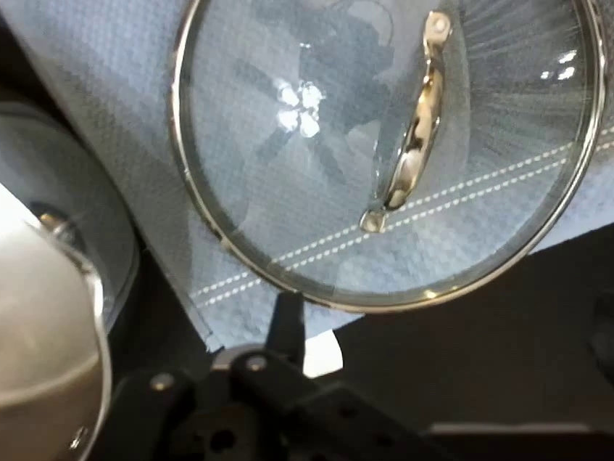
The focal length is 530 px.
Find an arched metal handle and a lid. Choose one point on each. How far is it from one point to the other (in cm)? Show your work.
Arched metal handle: pixel (415, 151), depth ≈ 27.2 cm
Lid: pixel (386, 122), depth ≈ 31.8 cm
Difference across the image ≈ 3.0 cm
Depth difference = 31.8 - 27.2 = 4.6 cm
Straight-line distance = sqrt(difference across the image^2 + depth difference^2) = sqrt(3.0^2 + 4.6^2) = 5.5 cm
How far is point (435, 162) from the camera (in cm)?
33.3
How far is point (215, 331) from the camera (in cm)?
37.1
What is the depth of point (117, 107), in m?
0.295
